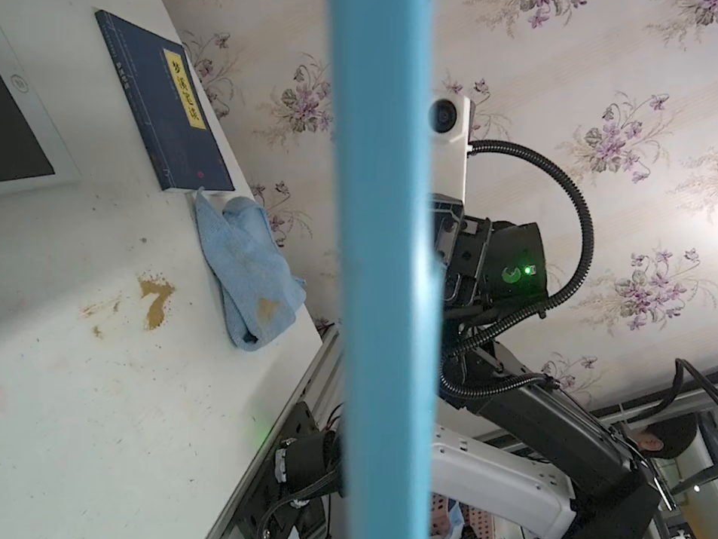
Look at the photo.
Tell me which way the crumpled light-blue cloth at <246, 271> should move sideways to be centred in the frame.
right
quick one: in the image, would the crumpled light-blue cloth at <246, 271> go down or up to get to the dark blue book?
up
